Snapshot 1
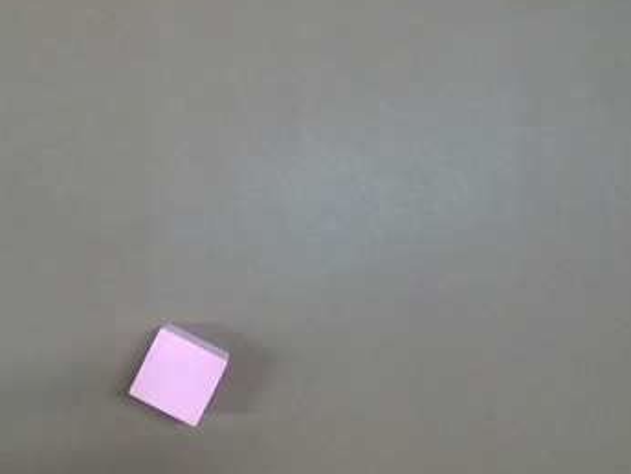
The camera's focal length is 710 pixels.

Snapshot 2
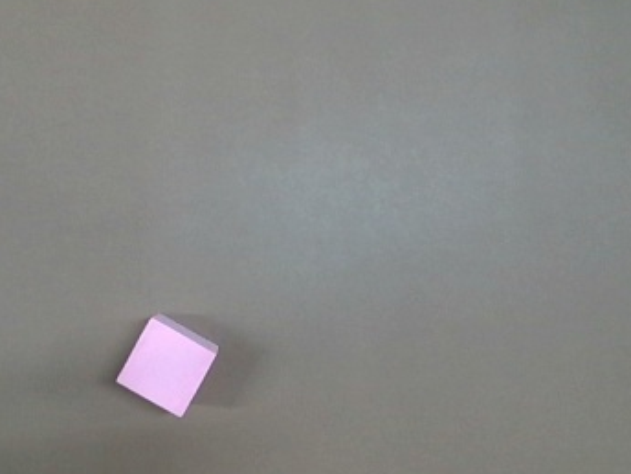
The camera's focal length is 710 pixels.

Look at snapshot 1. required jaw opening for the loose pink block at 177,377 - 64 mm
